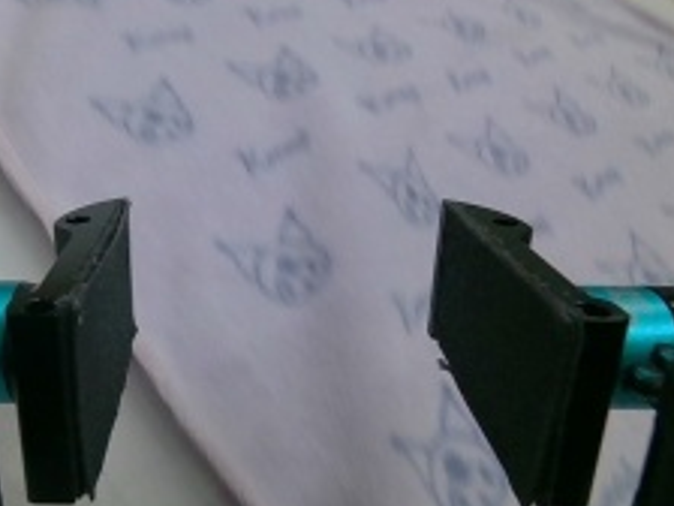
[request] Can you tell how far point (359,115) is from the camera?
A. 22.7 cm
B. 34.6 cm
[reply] A
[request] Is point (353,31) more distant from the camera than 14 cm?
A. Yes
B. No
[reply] A
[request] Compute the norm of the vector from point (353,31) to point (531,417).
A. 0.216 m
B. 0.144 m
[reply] A
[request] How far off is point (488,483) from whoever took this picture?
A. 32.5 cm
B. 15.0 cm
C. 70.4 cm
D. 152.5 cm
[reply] B
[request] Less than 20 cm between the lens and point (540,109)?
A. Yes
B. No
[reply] B
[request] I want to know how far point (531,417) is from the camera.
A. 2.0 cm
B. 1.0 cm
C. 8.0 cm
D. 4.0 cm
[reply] C
